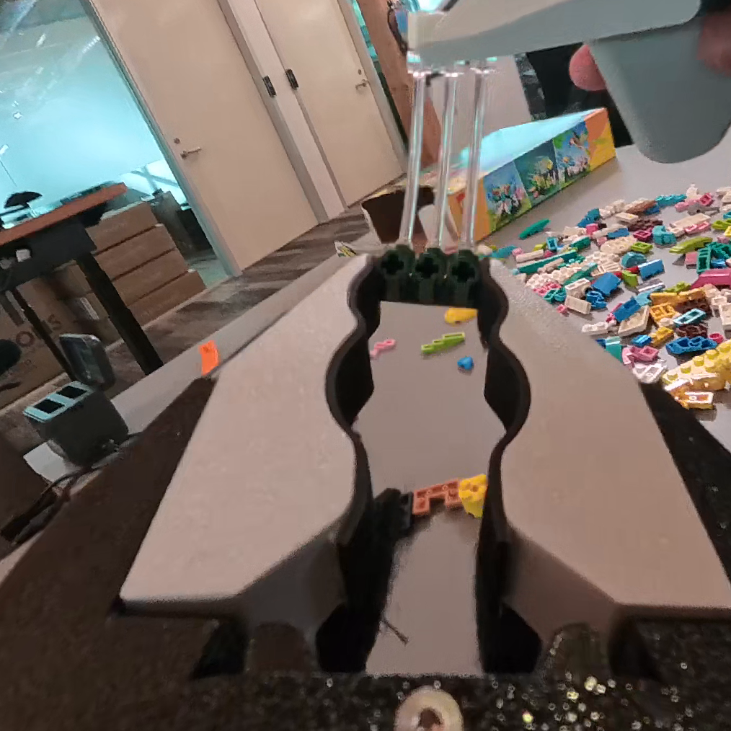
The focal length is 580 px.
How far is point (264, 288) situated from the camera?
3756mm

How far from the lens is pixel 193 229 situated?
4411mm

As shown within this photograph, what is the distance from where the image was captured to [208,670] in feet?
0.21

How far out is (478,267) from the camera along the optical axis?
0.414 ft

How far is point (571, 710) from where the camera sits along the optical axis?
5.2 centimetres

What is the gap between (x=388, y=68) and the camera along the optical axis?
3.58 meters

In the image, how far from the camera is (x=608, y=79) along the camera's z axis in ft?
0.42

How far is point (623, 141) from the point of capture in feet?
6.49

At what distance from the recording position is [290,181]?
4.70 m
